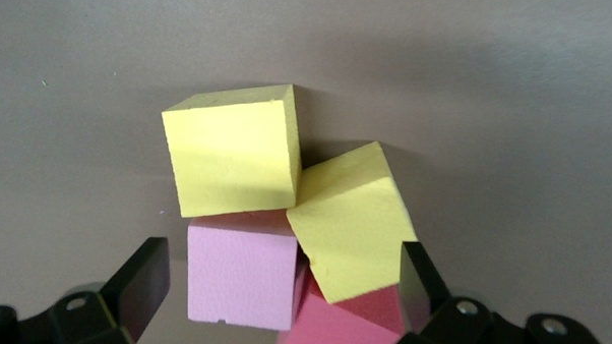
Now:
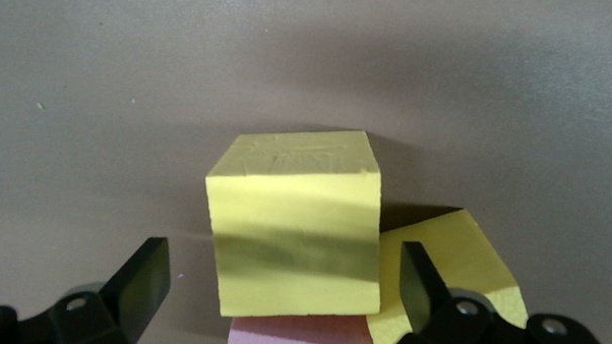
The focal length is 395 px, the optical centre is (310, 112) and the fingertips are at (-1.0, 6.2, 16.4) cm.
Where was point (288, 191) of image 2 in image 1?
[219, 118]
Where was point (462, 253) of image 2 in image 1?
[362, 166]
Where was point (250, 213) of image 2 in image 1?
[194, 136]
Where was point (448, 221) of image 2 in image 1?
[362, 150]
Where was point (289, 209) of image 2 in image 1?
[221, 131]
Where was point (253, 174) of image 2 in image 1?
[195, 108]
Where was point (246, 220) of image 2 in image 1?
[192, 141]
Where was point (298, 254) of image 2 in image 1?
[231, 166]
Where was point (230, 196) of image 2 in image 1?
[179, 125]
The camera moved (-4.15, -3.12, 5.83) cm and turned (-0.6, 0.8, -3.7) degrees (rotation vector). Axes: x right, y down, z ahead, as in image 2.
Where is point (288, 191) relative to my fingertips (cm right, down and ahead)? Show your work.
In image 1: (219, 118)
Lens distortion: small
With the camera's turn undone = (219, 118) rotated by (0.6, -0.8, 3.7) degrees = (213, 108)
Parallax in y = 108 - 191 = -83 px
Pixels from centre = 108 - 112 = -4 px
Depth = (focal length × move down - pixels from centre × move ahead) / parallax = (395 × (-3.12) - (-4) × 5.83) / (-83) = (-1232.4 - (-23.32)) / (-83) = -1209.08 / (-83) = 14.6 cm
Right of the camera = (x - centre x) × depth / focal length = (288 - 310) × 14.6 / 395 = -0.8 cm
Down from the camera = (y - centre y) × depth / focal length = (191 - 112) × 14.6 / 395 = 2.9 cm
Offset = (right, down, depth) - fingertips = (-0.8, 2.9, 14.6) - (-1.0, 6.2, 16.4) = (0.2, -3.3, -1.8) cm
Between the fingers? no
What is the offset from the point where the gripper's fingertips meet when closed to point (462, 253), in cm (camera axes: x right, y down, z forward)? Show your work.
In image 1: (362, 166)
Lens distortion: small
With the camera's turn undone = (362, 166) rotated by (0.6, -0.8, 3.7) degrees = (353, 165)
Parallax in x = 353 - 462 = -109 px
Pixels from centre = 353 - 310 = 43 px
Depth = (focal length × move right - pixels from centre × move ahead) / parallax = (395 × (-4.15) - 43 × 5.83) / (-109) = (-1639.25 - 250.69) / (-109) = -1889.94 / (-109) = 17.3 cm
Right of the camera = (x - centre x) × depth / focal length = (462 - 310) × 17.3 / 395 = 6.7 cm
Down from the camera = (y - centre y) × depth / focal length = (253 - 112) × 17.3 / 395 = 6.2 cm
Offset = (right, down, depth) - fingertips = (6.7, 6.2, 17.3) - (-1.0, 6.2, 16.4) = (7.7, 0.0, 0.9) cm
Between the fingers? no
